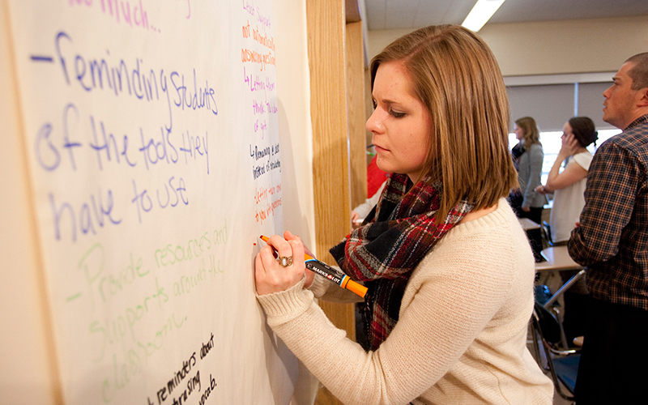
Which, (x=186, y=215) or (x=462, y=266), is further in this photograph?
(x=462, y=266)

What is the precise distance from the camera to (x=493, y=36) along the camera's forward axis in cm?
538

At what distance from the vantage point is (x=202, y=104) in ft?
1.45

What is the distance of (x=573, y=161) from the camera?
3.03m

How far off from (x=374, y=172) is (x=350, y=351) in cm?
224

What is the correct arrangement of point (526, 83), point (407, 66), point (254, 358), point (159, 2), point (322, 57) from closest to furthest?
1. point (159, 2)
2. point (254, 358)
3. point (407, 66)
4. point (322, 57)
5. point (526, 83)

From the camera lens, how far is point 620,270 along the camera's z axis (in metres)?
1.48

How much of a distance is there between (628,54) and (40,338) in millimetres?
6934

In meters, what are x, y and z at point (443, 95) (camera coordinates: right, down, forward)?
(0.22, -0.20, 0.71)

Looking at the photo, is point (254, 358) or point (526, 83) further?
point (526, 83)

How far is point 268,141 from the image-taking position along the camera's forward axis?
74cm

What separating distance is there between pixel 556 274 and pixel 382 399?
330 cm

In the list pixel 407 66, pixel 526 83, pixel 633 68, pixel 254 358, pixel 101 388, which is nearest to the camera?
pixel 101 388

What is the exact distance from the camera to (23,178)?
217 mm

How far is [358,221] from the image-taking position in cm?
218

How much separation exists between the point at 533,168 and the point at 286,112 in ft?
12.9

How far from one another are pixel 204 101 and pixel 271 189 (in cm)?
34

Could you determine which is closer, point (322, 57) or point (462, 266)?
point (462, 266)

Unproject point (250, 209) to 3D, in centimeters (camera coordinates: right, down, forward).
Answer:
(-12, 1, 63)

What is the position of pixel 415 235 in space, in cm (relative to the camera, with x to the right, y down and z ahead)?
(18, 6, 76)

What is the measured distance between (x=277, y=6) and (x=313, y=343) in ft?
2.38

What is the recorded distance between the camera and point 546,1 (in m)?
4.38

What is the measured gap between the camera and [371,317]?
938mm
